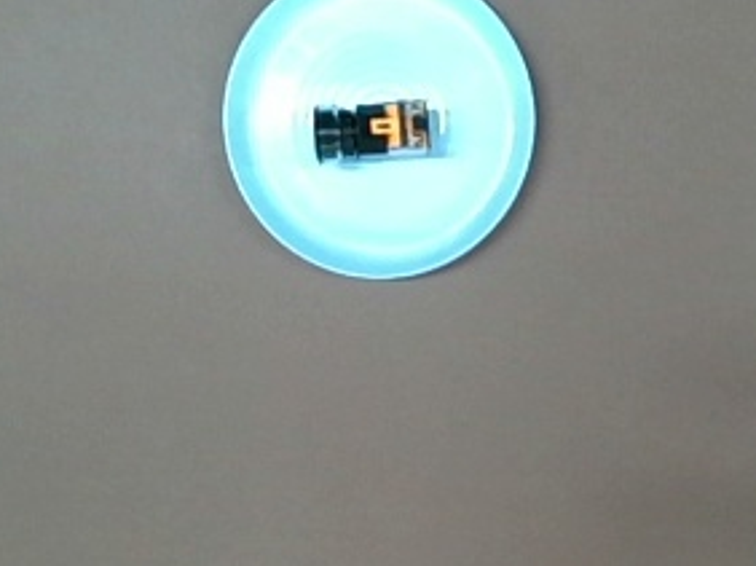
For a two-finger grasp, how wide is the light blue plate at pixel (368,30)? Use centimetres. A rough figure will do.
18cm
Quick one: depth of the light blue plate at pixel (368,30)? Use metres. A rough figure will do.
0.61m
